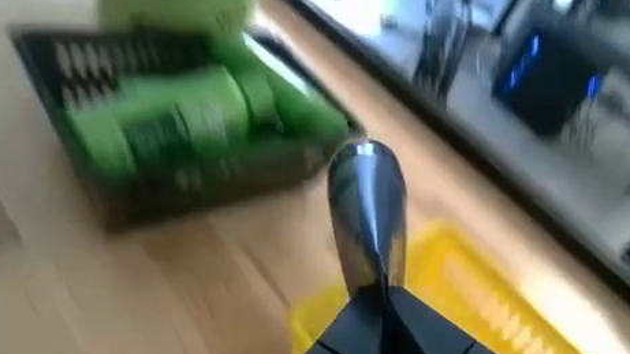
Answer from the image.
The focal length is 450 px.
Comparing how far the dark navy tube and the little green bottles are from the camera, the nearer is the dark navy tube.
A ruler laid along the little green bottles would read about 10 cm.
